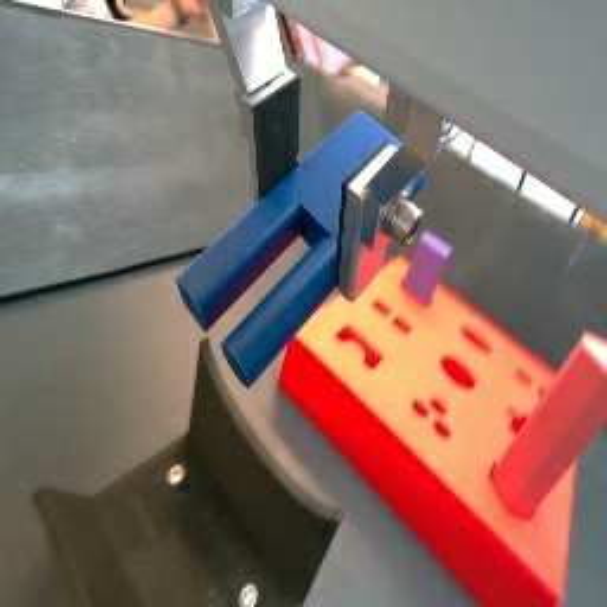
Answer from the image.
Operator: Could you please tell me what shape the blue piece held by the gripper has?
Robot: A two-pronged fork shape
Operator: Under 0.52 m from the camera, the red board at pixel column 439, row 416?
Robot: Yes
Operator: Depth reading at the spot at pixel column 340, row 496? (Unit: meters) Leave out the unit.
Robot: 0.287
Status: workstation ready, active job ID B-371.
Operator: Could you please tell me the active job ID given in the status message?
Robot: The active job ID is B-371.
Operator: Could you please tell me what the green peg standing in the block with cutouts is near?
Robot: The small peg standing at the far end of the block is actually purple, not green, and it is near the gripper.
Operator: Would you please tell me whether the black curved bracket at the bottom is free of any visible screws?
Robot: No, silver screws are visible in the black bracket.
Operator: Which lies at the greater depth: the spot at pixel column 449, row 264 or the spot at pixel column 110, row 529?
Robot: spot at pixel column 449, row 264
